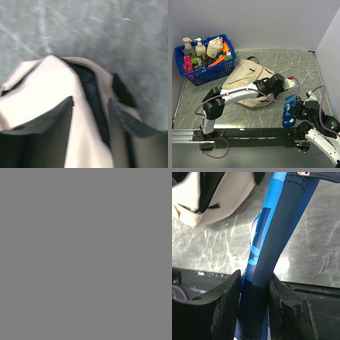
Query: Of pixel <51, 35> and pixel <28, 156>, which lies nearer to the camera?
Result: Pixel <28, 156>
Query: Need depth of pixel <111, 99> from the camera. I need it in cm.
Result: 13 cm
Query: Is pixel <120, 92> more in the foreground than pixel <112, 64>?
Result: Yep
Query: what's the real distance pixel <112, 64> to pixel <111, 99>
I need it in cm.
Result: 17 cm
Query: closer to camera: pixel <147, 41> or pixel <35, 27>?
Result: Pixel <147, 41>
